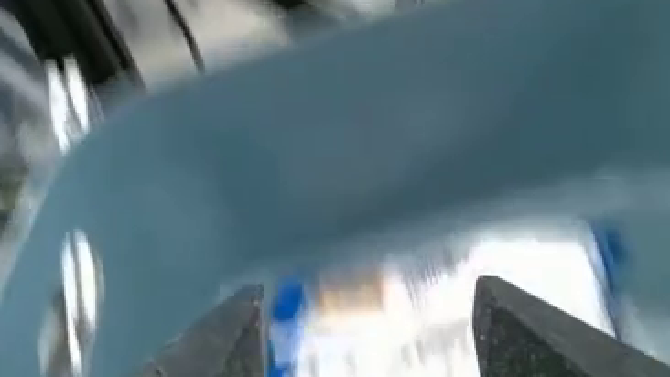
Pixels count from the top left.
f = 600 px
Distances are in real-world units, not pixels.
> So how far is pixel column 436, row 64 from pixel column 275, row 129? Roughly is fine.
Just about 3 inches.
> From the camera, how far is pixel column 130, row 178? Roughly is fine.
I'd estimate 9 inches.
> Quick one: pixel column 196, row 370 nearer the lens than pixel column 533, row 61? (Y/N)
Y
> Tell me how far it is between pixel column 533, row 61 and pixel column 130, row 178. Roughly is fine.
It's about 7 inches.
